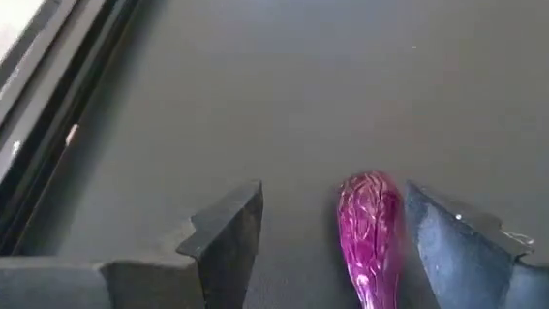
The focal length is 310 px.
TCP correction for the dark purple vegetable (centimeters; count right and down as positive) = (1.1, 1.3)
